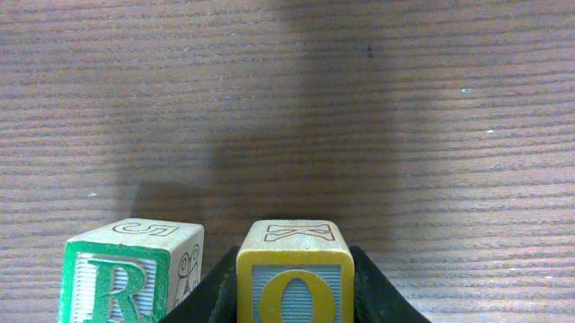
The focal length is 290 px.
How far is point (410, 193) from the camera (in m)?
0.11
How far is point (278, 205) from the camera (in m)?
0.11
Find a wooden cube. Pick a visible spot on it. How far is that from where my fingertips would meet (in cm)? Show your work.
Where the fingertips would meet: pixel (286, 265), depth ≈ 9.5 cm
Wooden cube: pixel (294, 265), depth ≈ 7.4 cm
Ahead = object depth - fingertip depth = 7.4 - 9.5 = -2.1 cm
Right of the fingertips ≈ 0.2 cm
Down from the fingertips ≈ -0.7 cm
Distance = sqrt(ahead^2 + right^2 + down^2) = sqrt((-2.1)^2 + 0.2^2 + (-0.7)^2) = 2.2 cm
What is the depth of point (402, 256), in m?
0.11
